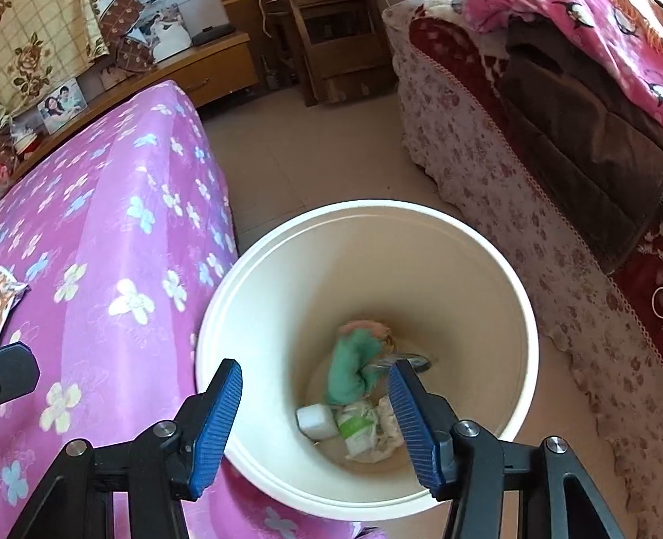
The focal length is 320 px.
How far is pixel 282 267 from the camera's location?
31.3 cm

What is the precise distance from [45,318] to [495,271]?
369mm

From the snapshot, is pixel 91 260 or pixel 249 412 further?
pixel 249 412

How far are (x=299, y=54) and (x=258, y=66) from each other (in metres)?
0.436

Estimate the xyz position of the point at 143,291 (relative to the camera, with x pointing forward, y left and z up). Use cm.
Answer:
(19.5, 13.2, -1.4)

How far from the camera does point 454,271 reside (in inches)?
11.50

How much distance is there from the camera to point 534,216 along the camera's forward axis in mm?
424

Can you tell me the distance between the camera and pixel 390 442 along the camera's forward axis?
34.4 centimetres

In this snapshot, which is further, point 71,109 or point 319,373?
point 71,109

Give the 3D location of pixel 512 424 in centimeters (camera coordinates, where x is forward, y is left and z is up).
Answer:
(16.4, -11.9, -9.7)

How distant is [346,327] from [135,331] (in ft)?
0.988

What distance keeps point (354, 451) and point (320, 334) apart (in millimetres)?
162

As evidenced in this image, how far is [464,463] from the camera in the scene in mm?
65

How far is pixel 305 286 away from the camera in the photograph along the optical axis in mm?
353

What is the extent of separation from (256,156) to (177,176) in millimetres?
783

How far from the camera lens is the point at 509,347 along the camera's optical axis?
8.75 inches

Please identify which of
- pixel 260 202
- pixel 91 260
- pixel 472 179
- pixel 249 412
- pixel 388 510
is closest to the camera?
pixel 388 510

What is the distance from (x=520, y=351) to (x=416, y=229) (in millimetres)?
145

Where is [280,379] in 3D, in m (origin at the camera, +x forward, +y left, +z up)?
(0.370, 0.062, -0.135)

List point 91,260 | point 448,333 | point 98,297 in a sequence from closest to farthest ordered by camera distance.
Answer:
point 98,297 < point 91,260 < point 448,333

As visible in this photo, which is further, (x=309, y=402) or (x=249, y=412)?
(x=309, y=402)

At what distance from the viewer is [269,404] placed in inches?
12.63

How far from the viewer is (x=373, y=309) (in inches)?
16.54
